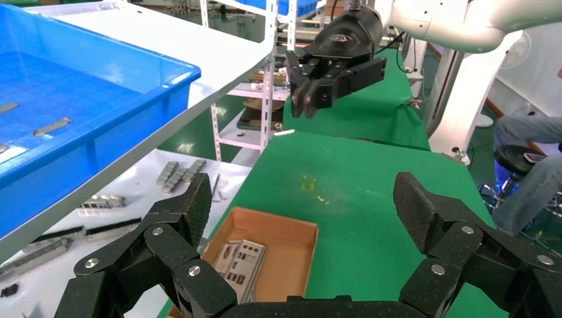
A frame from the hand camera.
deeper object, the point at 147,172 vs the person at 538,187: person at 538,187
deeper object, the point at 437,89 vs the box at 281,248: point at 437,89
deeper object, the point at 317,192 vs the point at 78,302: point at 317,192
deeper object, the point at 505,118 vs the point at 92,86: point at 505,118
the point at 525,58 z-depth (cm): 273.3
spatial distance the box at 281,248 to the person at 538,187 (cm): 160.6
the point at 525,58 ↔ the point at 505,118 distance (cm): 141.5
